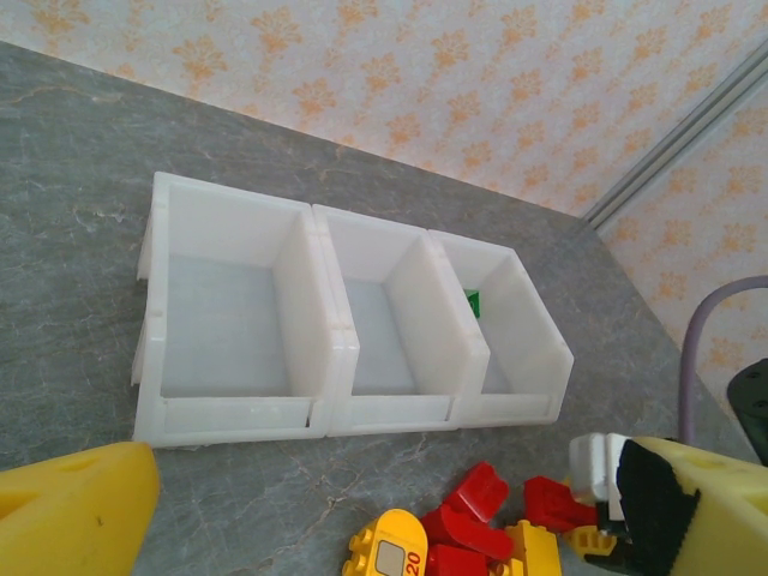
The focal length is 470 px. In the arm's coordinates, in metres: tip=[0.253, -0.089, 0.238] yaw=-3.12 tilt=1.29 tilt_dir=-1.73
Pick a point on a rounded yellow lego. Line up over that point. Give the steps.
Rounded yellow lego: at (390, 546)
Where the gripper would land: below the picture
Error right in the picture ≈ 0.115 m
Error up in the picture ≈ 0.052 m
Picture right, in the arm's axes = (cos(yaw), sin(yaw)) = (cos(-3.12), sin(-3.12)) = (-1.000, -0.022)
Picture up, in the arm's axes = (-sin(yaw), cos(yaw)) = (0.022, -1.000)
Move = error right * picture right + error up * picture up = 0.115 * (-1.000, -0.022) + 0.052 * (0.022, -1.000) = (-0.114, -0.055) m
Target = tip + move = (0.253, -0.089) + (-0.114, -0.055) = (0.139, -0.144) m
Distance to move = sqrt((-0.114)^2 + (-0.055)^2) = 0.127 m
Lined up already (within 0.02 m)? 0.127 >= 0.02, so no
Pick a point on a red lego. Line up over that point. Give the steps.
Red lego: at (481, 492)
Where the gripper would land: below the picture
Error right in the picture ≈ 0.205 m
Error up in the picture ≈ 0.107 m
Picture right, in the arm's axes = (cos(yaw), sin(yaw)) = (cos(-3.12), sin(-3.12)) = (-1.000, -0.022)
Picture up, in the arm's axes = (-sin(yaw), cos(yaw)) = (0.022, -1.000)
Move = error right * picture right + error up * picture up = 0.205 * (-1.000, -0.022) + 0.107 * (0.022, -1.000) = (-0.203, -0.112) m
Target = tip + move = (0.253, -0.089) + (-0.203, -0.112) = (0.050, -0.201) m
Distance to move = sqrt((-0.203)^2 + (-0.112)^2) = 0.232 m
Lined up already (within 0.02 m)? 0.232 >= 0.02, so no
